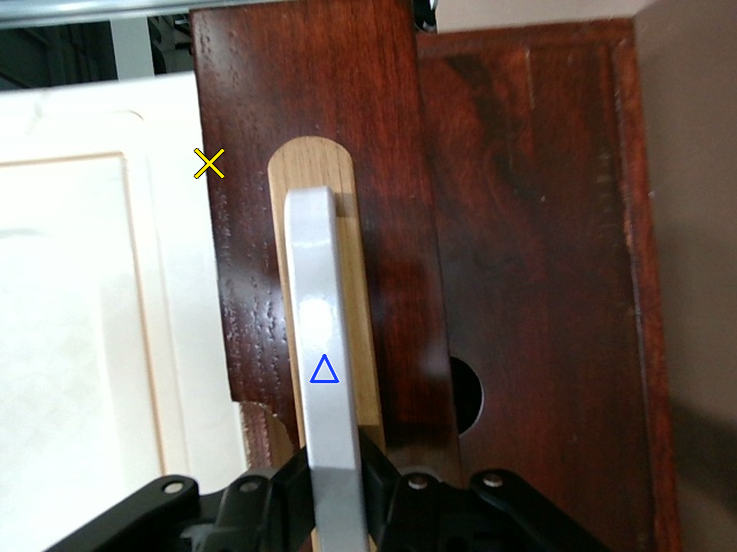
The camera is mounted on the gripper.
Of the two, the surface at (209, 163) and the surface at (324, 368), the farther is the surface at (209, 163).
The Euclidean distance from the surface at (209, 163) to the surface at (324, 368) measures 3.3 in.
